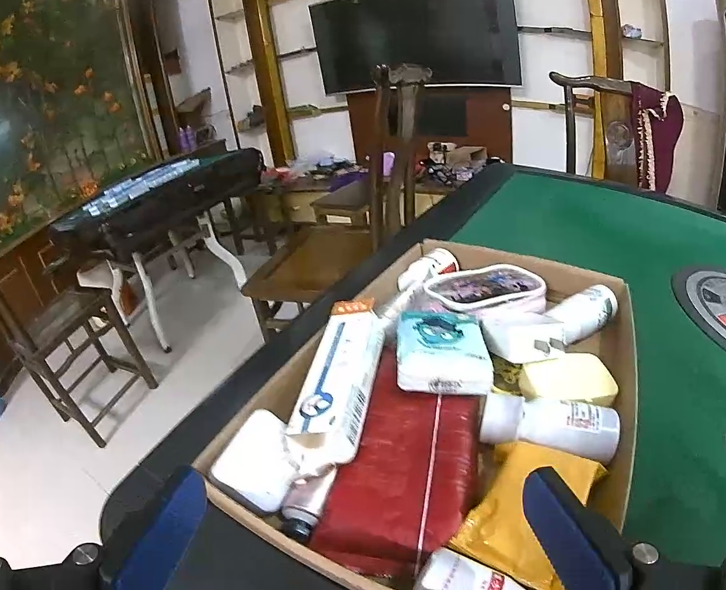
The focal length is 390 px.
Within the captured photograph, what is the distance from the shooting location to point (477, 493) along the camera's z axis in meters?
0.172

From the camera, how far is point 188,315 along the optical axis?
77.28 inches

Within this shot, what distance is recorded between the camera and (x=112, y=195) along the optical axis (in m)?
1.451

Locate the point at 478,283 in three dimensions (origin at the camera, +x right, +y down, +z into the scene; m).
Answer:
(0.094, -0.011, 0.309)

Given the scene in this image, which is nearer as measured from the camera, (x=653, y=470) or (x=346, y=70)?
(x=653, y=470)

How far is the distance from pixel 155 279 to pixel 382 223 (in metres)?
2.232

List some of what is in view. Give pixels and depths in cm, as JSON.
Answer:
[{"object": "green table", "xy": [684, 234], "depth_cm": 45.9}]

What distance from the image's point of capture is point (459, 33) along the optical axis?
5.968 ft

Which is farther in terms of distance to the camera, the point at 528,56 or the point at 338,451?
the point at 528,56

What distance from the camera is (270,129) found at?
2731 millimetres

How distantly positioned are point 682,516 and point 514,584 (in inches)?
4.96

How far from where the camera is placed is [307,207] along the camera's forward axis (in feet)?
8.157

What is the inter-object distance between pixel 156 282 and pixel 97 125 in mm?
1359

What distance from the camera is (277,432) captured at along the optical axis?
0.190m

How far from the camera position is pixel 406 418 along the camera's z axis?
8.09 inches

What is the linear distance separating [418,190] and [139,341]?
1.723 m

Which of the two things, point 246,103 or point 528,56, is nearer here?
point 528,56

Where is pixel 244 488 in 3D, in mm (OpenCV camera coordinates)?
(-59, 93, 167)
